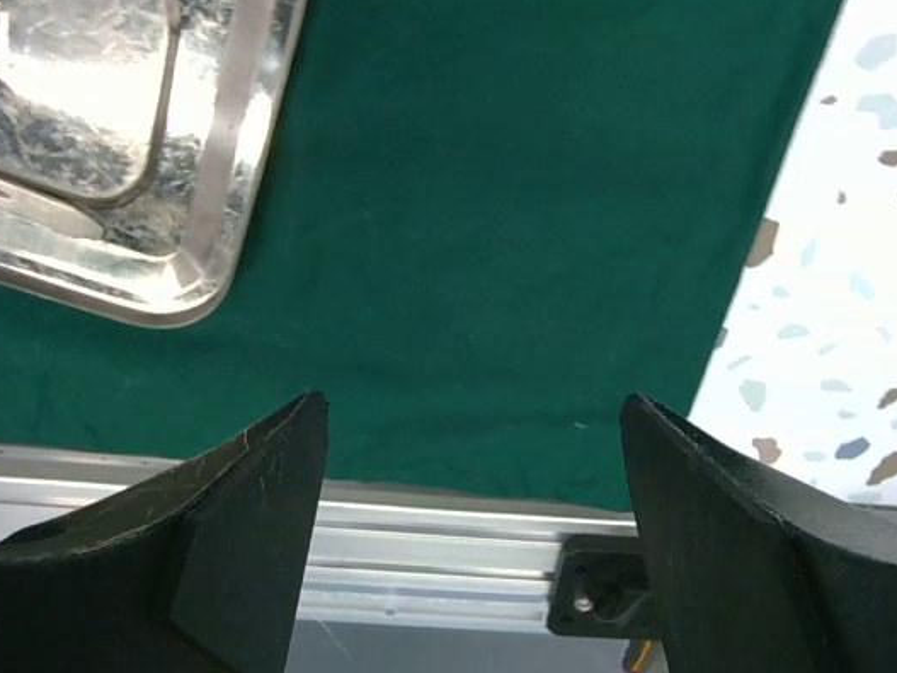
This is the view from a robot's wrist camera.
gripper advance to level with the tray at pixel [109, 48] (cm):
12.3
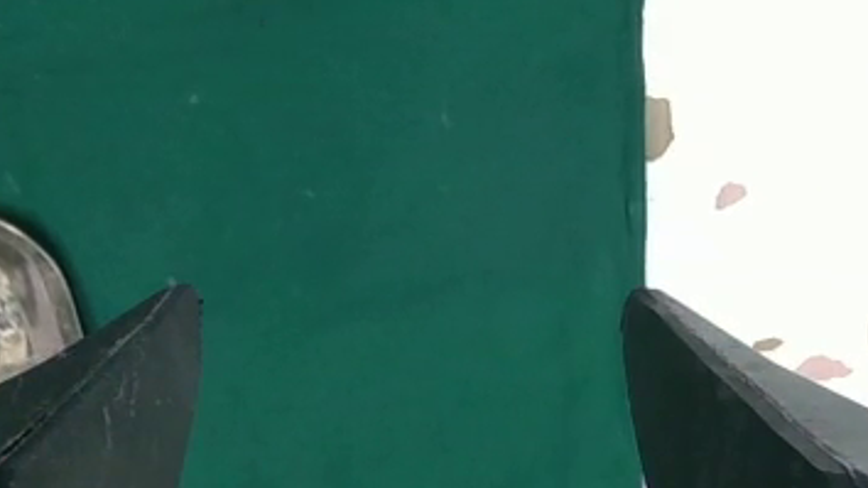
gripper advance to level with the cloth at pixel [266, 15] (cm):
12.7
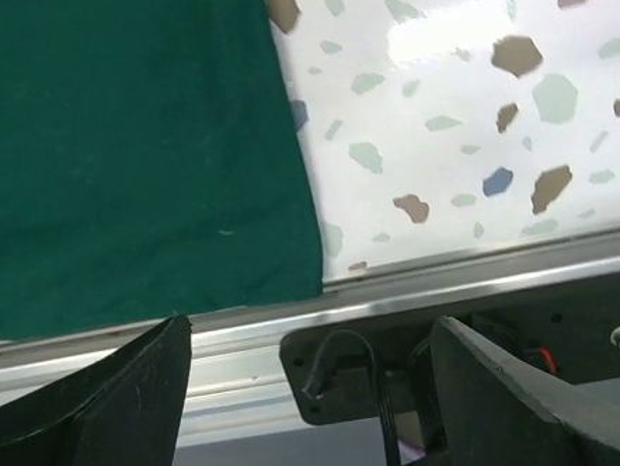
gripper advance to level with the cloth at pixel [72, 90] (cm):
12.2
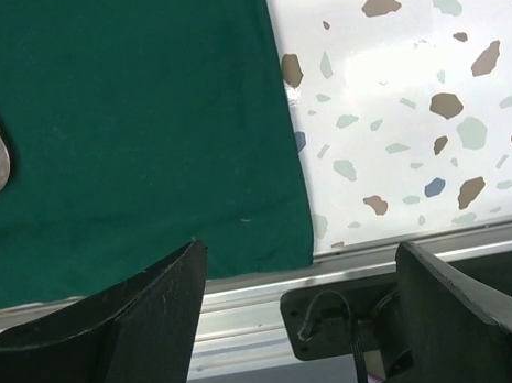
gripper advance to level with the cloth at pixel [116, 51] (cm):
14.0
